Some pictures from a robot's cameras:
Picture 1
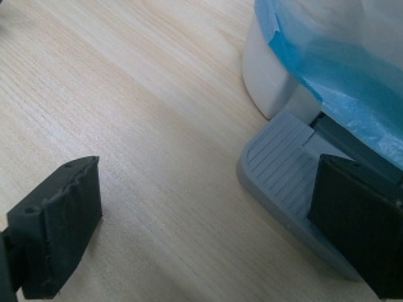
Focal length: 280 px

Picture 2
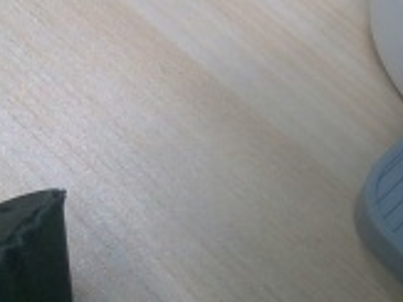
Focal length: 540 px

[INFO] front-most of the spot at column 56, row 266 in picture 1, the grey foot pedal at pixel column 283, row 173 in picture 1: The spot at column 56, row 266 in picture 1.
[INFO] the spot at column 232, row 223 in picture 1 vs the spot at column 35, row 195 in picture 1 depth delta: 5 centimetres.
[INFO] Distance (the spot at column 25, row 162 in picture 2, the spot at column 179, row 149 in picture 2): 3 centimetres.
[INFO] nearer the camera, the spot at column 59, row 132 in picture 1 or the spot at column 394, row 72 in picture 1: The spot at column 394, row 72 in picture 1.
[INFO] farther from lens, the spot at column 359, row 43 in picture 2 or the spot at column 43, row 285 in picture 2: The spot at column 359, row 43 in picture 2.
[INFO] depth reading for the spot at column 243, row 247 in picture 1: 11 centimetres.
